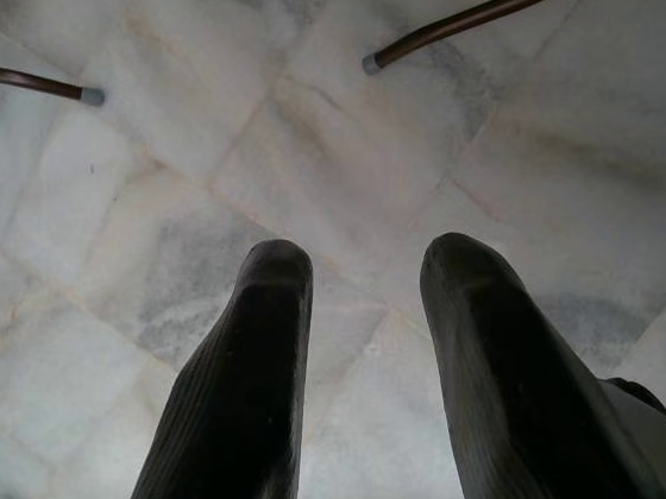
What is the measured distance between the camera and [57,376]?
0.73 meters

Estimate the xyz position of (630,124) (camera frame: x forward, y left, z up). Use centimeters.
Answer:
(61.5, -38.5, 16.2)

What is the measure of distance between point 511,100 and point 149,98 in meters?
0.52

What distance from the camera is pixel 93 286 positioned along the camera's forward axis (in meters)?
0.72

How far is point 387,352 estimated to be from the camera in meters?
0.66

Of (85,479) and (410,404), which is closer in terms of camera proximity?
(410,404)

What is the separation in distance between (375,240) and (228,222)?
20.9 centimetres

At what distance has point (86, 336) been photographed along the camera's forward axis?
2.379ft

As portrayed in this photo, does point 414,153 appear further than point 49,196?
No

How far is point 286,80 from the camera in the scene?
0.69 metres

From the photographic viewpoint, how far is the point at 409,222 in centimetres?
65.5

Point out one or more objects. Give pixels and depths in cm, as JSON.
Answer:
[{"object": "tiled floor", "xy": [188, 92], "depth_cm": 70.7}]

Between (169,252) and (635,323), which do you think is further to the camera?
(169,252)

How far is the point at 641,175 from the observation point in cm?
61.2

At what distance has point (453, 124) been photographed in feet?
2.13

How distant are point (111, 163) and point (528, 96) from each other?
1.983ft

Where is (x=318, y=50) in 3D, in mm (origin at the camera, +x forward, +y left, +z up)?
(679, 21, 283)

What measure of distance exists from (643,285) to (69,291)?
2.626ft
